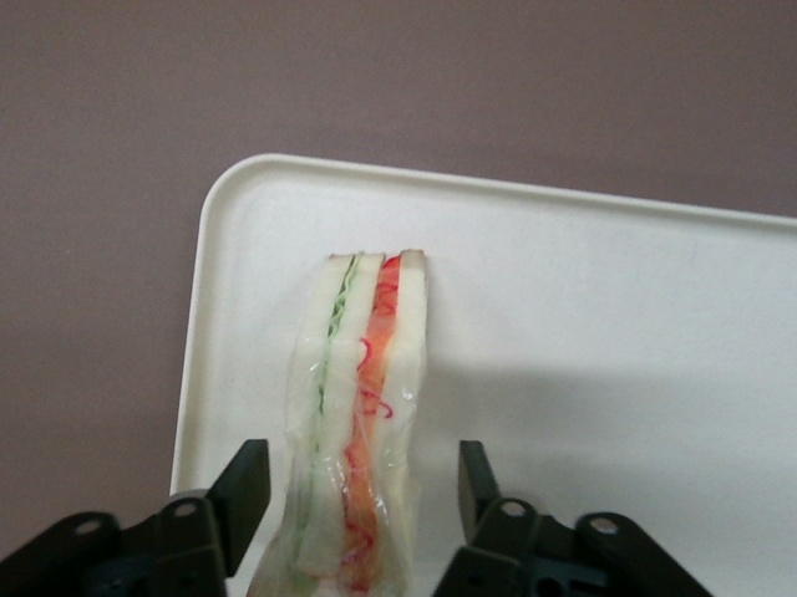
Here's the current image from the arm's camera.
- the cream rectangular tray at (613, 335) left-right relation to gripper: right
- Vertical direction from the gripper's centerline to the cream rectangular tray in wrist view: up
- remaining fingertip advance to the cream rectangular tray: 73 mm
